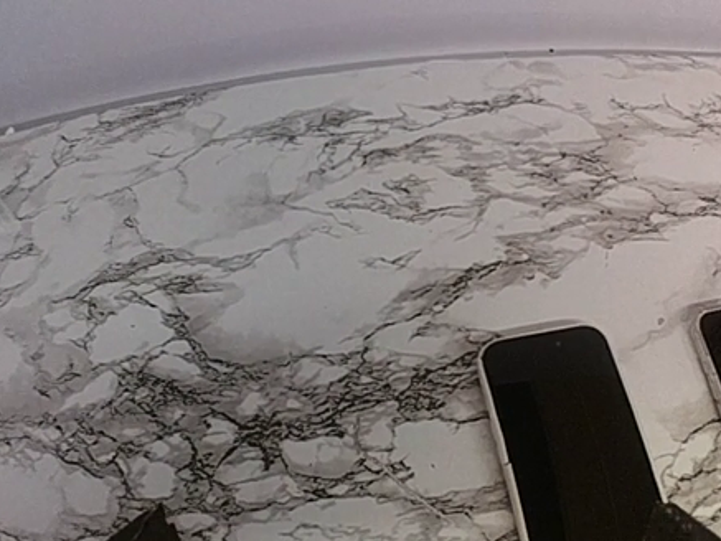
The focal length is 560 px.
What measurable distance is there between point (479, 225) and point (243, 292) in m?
0.16

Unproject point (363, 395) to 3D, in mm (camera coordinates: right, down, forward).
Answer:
(1, 67, 294)

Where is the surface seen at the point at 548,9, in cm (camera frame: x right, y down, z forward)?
(17.3, -24.5, 46.1)

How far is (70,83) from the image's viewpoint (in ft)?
1.59

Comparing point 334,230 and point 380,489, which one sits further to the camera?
point 334,230

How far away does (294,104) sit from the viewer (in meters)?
0.45

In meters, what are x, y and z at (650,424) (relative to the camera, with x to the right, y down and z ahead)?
(0.155, 0.084, 0.264)

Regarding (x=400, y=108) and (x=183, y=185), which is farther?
(x=400, y=108)

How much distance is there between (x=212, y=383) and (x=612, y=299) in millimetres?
241

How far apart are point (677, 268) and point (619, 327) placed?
2.60 inches

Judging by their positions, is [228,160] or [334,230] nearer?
[334,230]

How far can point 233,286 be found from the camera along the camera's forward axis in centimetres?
34.4

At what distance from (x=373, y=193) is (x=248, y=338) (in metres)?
0.13

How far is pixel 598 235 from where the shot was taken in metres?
0.34

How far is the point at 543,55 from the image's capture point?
46.5 cm

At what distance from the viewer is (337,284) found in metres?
0.34

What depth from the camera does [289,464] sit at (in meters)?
0.28

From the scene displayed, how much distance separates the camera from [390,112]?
428mm

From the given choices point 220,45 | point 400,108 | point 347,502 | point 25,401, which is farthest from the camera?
point 220,45

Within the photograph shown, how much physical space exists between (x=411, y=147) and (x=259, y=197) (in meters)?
0.12

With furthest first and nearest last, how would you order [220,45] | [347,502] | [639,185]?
1. [220,45]
2. [639,185]
3. [347,502]

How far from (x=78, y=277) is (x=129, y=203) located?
7.1 centimetres

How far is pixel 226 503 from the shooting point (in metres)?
0.26
